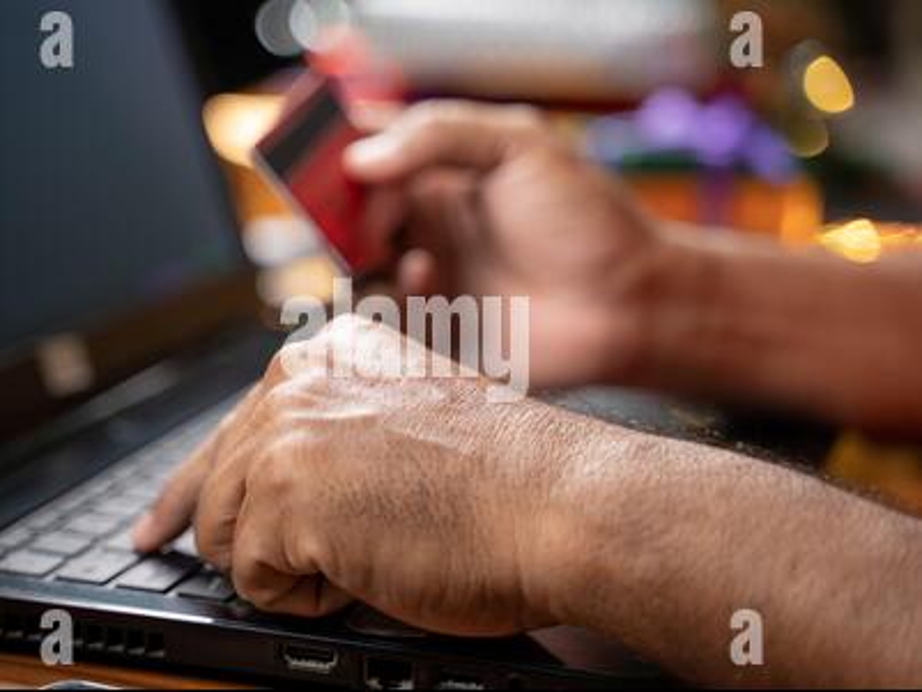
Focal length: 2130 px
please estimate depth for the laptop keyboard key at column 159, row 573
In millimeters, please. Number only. 591
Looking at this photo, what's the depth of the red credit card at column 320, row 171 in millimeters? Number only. 800
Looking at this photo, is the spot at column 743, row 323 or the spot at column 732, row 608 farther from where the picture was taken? spot at column 743, row 323
